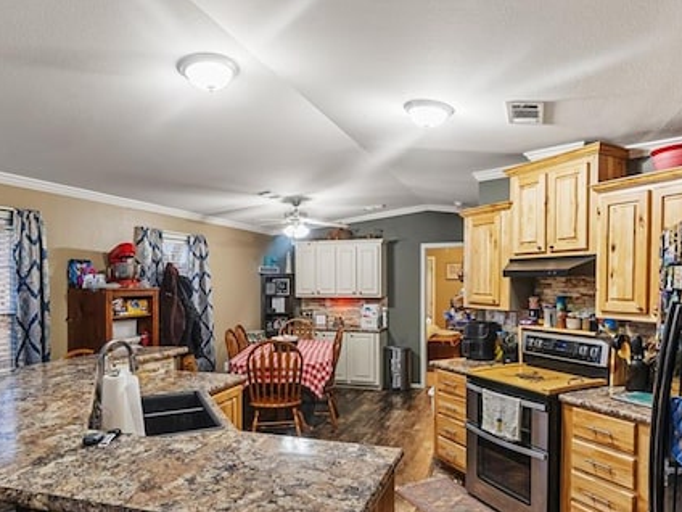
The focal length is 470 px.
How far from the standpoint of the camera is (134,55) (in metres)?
2.01

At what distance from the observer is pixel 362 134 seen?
306cm

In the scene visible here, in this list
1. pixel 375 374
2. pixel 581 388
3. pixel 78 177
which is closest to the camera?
pixel 581 388

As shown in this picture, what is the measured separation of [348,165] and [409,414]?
2916 millimetres

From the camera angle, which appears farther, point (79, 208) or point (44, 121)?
point (79, 208)

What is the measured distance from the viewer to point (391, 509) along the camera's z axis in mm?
1227

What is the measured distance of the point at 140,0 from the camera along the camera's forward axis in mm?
1651

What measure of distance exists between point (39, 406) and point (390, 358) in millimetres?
4912

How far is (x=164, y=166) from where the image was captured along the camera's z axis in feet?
12.1

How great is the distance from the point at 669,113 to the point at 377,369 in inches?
188

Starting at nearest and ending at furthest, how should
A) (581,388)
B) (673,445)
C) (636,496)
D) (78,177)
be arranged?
(673,445)
(636,496)
(581,388)
(78,177)

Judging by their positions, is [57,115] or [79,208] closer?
[57,115]

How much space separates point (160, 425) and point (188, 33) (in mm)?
1680

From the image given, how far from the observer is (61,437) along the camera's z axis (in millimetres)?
1511

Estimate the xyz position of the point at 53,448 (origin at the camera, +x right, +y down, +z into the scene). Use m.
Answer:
(-0.83, 0.57, 1.40)

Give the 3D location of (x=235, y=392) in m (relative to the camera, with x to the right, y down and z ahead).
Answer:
(-0.65, 0.85, 2.91)

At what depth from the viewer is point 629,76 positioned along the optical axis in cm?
199

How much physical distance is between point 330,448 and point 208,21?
4.99 feet

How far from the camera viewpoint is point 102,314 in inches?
161

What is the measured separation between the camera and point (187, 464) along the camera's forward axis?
48.7 inches

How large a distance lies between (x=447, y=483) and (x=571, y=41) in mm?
2862

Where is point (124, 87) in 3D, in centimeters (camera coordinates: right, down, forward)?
(-99, -77, 231)

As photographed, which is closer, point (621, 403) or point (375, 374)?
point (621, 403)
